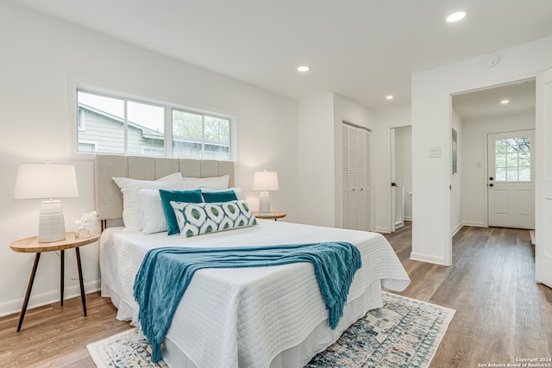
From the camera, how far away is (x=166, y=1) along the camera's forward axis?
2180 mm

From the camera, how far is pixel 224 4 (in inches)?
88.0

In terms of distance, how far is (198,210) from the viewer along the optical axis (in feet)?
7.73

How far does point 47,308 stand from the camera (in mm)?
2289

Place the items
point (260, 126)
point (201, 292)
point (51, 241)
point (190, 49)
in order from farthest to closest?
point (260, 126)
point (190, 49)
point (51, 241)
point (201, 292)

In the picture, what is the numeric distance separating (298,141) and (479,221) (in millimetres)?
4661

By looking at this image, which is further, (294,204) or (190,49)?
(294,204)

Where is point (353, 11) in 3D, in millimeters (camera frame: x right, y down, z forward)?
(634, -1416, 2322)

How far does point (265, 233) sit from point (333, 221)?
87.9 inches

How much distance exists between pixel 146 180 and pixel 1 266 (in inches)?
49.0

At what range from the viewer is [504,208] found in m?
6.07

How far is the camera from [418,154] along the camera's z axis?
362 cm

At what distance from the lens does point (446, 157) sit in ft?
11.2

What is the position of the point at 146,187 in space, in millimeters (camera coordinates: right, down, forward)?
(-1206, 32, 2627)

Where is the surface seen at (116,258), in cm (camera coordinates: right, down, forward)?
(-129, 61, 229)

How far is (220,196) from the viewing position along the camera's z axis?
2.84m

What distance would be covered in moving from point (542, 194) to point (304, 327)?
9.34 ft

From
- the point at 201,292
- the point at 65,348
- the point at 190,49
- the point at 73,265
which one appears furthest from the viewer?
the point at 190,49

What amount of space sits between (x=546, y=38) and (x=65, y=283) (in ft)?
16.6

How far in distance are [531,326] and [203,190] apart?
2.84 metres

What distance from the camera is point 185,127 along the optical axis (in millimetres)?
3426

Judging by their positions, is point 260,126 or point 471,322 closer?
point 471,322

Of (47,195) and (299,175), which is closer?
(47,195)
